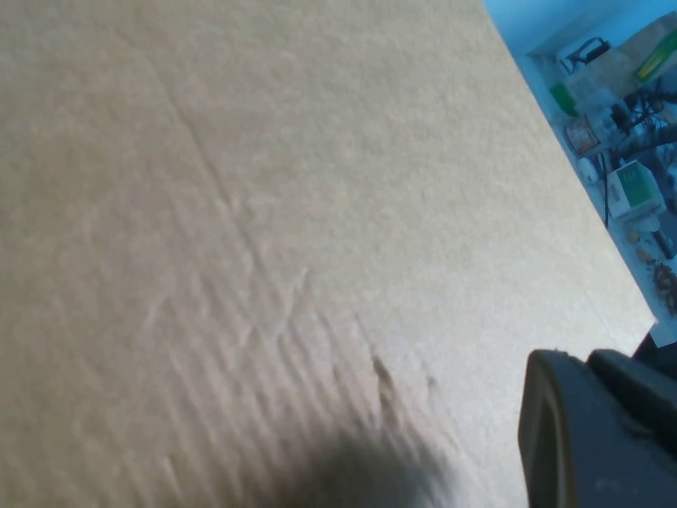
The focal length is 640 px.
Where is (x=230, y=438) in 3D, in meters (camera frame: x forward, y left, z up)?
(0.103, 0.018, -0.029)

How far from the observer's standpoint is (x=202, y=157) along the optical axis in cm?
12.4

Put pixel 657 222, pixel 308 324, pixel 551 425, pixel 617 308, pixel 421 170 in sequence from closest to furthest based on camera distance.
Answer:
pixel 551 425 → pixel 308 324 → pixel 421 170 → pixel 617 308 → pixel 657 222

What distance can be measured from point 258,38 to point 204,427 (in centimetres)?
9.2

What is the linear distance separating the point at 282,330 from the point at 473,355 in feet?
0.186

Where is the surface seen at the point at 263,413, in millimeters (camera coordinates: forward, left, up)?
(110, 13, -26)

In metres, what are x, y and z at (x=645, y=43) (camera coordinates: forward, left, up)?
(1.911, -0.898, 0.638)

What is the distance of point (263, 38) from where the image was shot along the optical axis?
15.2 cm

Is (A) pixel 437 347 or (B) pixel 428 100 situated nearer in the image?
(A) pixel 437 347

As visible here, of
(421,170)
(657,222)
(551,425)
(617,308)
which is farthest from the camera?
(657,222)

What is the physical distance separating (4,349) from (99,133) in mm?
41

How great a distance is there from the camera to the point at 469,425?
14.4 centimetres

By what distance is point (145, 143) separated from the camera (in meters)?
0.116

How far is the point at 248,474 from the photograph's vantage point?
103 mm

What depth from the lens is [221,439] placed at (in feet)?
0.335

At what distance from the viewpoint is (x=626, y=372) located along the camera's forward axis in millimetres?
105

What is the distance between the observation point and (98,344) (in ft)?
0.313

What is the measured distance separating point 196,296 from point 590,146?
5.948ft

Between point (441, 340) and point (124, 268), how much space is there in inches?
3.00

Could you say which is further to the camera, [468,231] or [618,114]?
[618,114]

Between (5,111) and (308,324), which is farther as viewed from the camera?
(308,324)

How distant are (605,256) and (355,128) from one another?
12.3cm

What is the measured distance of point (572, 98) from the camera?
1946mm
